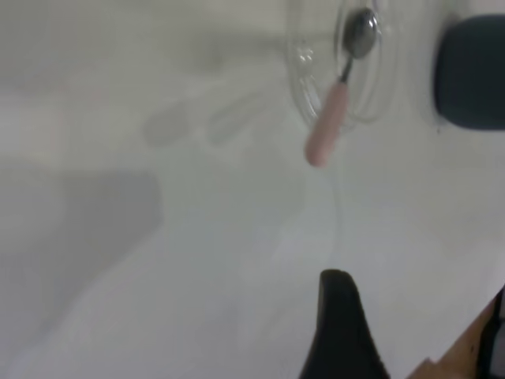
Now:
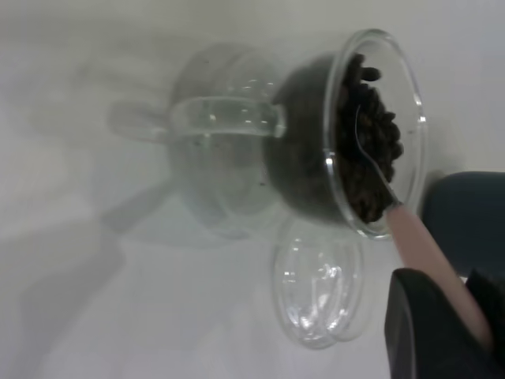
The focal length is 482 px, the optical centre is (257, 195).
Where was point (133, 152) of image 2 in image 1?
out of view
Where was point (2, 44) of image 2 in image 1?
out of view
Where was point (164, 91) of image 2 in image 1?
out of view
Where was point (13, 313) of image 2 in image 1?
out of view
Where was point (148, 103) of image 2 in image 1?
out of view
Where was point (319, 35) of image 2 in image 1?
out of view
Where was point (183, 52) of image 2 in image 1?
out of view
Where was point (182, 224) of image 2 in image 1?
out of view
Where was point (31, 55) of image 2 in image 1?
out of view
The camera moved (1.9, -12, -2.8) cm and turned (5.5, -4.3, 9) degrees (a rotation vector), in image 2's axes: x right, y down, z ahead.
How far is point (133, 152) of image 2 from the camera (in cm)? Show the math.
In image 1: out of view, so can't triangulate
Depth by eye: about 21.2 cm
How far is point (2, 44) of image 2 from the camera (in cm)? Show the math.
In image 1: out of view, so can't triangulate
Depth by eye: about 17.3 cm
